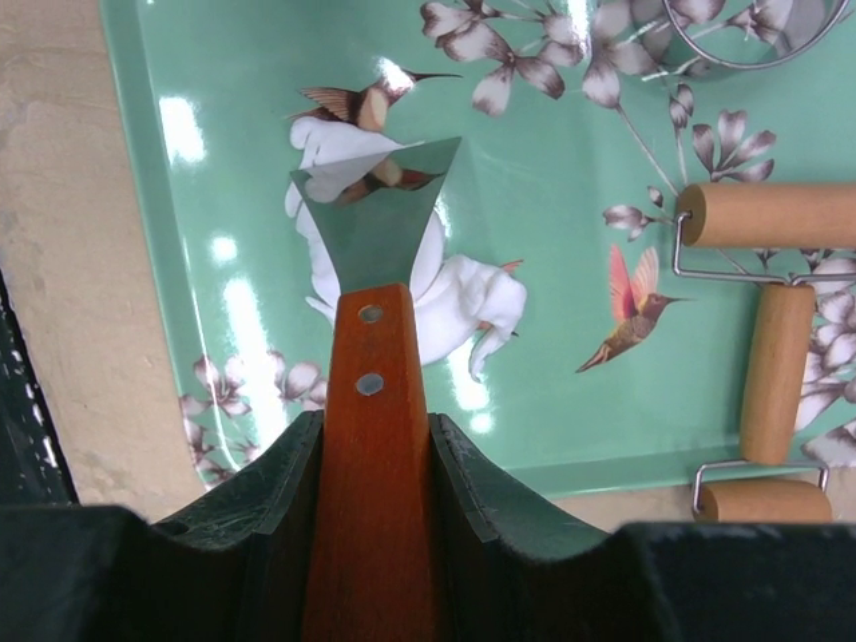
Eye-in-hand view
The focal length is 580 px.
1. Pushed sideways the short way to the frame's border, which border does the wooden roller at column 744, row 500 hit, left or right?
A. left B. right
B
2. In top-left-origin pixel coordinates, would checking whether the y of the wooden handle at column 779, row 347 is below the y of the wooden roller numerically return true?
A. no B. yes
B
